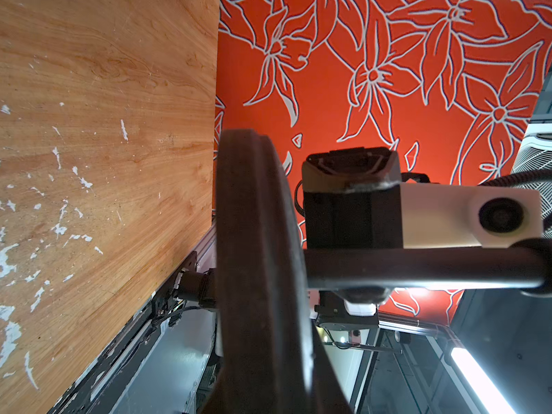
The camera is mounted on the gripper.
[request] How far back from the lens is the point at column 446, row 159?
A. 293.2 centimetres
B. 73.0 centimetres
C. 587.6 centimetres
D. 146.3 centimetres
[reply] B
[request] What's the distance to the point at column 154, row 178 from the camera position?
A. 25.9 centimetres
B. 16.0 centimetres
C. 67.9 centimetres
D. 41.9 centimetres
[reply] D
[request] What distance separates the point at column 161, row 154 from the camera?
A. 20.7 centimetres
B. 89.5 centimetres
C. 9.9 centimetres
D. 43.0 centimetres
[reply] D
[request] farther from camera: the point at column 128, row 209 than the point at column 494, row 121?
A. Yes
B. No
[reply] B
